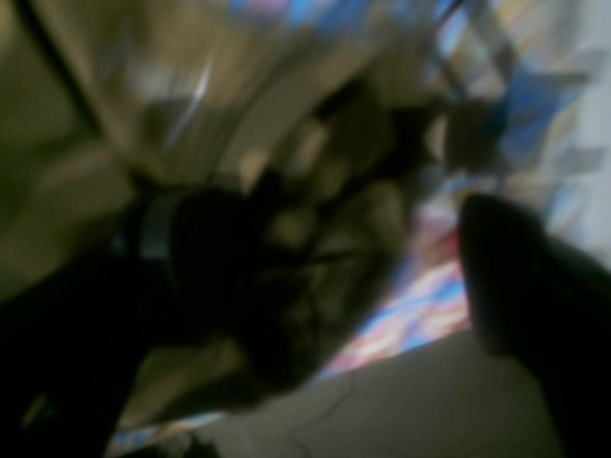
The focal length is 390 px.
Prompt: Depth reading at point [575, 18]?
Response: 0.142 m

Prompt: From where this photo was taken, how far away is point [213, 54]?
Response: 0.109 m

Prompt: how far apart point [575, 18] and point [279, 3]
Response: 0.115 m

